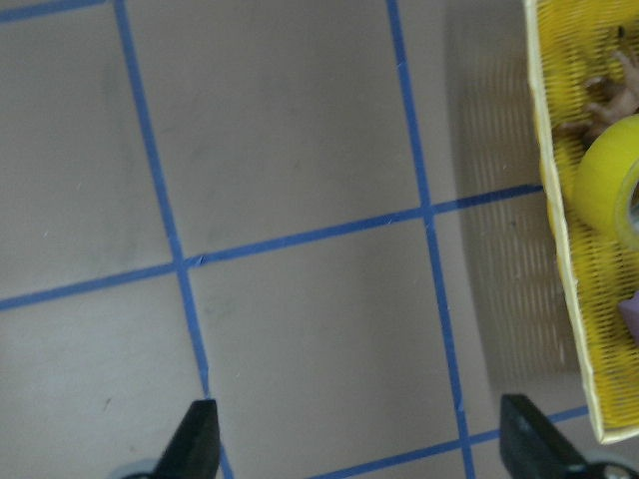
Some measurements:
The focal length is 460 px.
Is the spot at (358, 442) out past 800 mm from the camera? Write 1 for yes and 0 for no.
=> 0
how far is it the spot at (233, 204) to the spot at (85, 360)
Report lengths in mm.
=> 203
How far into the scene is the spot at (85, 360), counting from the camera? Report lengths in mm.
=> 436
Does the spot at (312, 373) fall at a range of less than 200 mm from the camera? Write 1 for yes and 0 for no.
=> 0
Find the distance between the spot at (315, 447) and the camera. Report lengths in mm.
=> 466
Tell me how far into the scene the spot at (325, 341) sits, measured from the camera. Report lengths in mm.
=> 455
